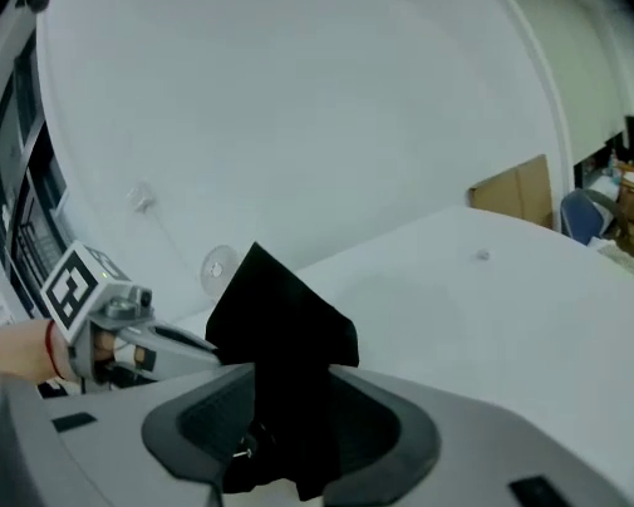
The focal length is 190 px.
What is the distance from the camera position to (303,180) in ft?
1.880

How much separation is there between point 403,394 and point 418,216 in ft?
2.248

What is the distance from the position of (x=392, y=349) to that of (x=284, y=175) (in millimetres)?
542

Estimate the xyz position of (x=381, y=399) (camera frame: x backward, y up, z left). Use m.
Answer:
(-0.062, -0.058, -0.028)

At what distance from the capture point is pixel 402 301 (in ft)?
0.823

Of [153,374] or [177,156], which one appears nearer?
[153,374]

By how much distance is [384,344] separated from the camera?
203mm

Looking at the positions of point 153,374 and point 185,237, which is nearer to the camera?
point 153,374

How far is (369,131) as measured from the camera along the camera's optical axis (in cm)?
54.5

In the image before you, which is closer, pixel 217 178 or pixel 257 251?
pixel 257 251

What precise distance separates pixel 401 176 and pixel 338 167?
0.210 meters

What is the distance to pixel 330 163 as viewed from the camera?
56.6 centimetres

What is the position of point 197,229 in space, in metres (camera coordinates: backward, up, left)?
(-0.588, 0.094, 0.413)

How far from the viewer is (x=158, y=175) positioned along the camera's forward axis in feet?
1.688

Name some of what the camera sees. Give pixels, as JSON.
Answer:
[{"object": "bag", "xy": [286, 336]}]

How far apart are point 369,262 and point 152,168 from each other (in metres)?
0.763

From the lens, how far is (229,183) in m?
0.554

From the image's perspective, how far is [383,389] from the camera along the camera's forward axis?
70mm
